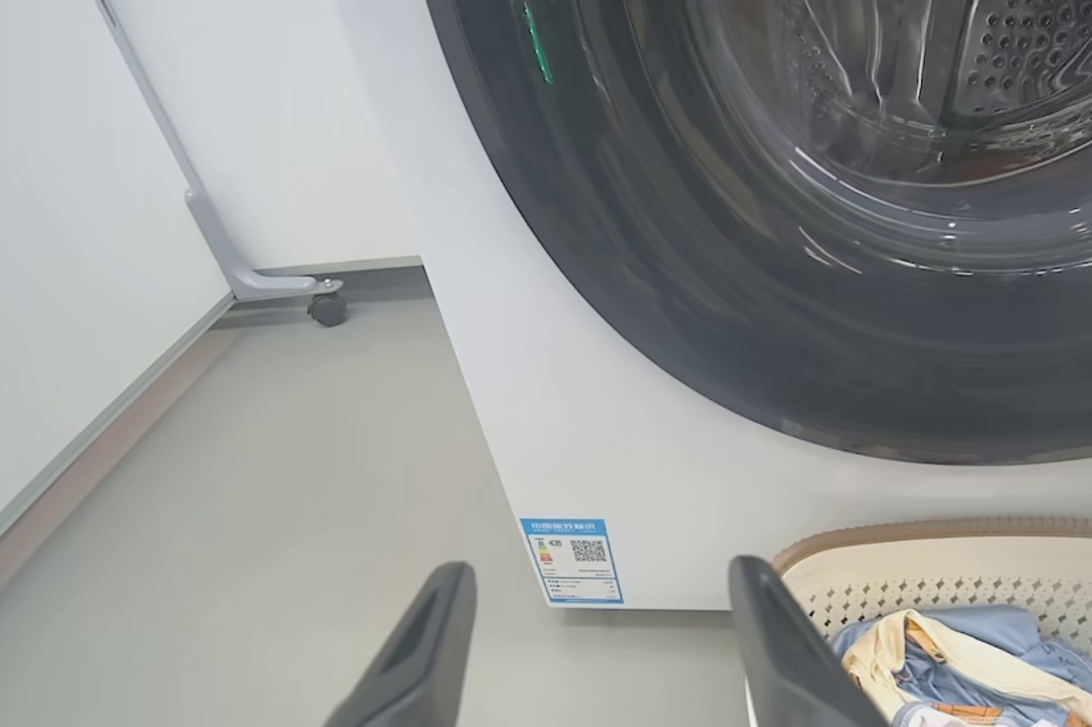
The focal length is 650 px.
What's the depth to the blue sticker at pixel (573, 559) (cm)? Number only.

46.5

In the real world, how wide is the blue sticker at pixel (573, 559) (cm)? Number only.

5.7

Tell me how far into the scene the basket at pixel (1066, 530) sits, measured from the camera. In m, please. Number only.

0.367

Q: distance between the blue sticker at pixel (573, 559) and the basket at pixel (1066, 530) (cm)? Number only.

30.2

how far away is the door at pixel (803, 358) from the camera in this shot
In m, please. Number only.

0.307

